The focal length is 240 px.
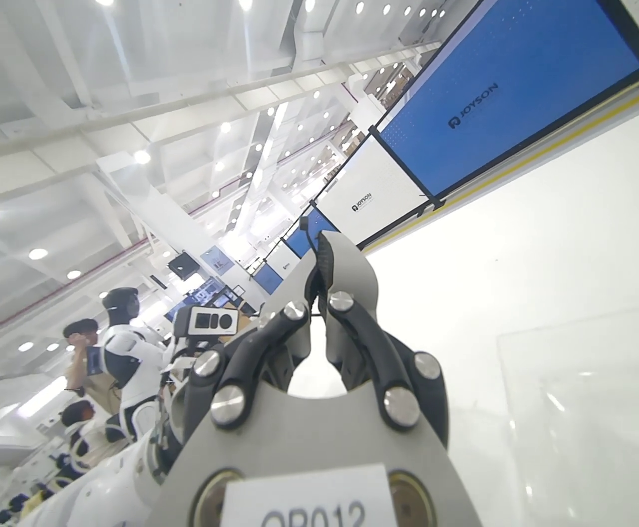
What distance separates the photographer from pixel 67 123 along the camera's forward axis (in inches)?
182.07

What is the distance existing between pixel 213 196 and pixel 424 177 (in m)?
8.03

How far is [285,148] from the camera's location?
8.70 m

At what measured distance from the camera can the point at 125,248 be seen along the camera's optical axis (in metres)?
7.19

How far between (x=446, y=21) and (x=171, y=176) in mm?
11642

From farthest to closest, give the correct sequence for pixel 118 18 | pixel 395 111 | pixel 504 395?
1. pixel 118 18
2. pixel 395 111
3. pixel 504 395

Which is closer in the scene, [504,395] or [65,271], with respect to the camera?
[504,395]

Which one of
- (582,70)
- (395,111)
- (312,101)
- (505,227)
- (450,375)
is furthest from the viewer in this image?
(312,101)

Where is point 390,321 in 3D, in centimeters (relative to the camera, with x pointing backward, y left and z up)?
(-35.8, -10.7, -10.8)

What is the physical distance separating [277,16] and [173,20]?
287.2cm

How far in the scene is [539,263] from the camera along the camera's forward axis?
237 millimetres

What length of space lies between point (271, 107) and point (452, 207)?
700.3cm

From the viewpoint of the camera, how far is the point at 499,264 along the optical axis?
0.28 m

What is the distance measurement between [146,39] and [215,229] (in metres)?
5.24

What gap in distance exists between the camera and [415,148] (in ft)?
7.10

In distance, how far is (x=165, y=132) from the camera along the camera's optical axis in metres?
5.47

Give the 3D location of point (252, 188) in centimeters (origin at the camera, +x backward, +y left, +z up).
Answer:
(-858.2, 268.5, 248.5)

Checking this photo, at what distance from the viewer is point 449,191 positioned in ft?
7.40

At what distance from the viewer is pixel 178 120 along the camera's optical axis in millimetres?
5676

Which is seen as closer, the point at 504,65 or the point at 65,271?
the point at 504,65

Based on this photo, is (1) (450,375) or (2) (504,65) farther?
(2) (504,65)

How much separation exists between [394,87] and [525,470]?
1171.3 cm

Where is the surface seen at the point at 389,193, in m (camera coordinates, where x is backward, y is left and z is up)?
(-2.561, -0.756, 0.673)
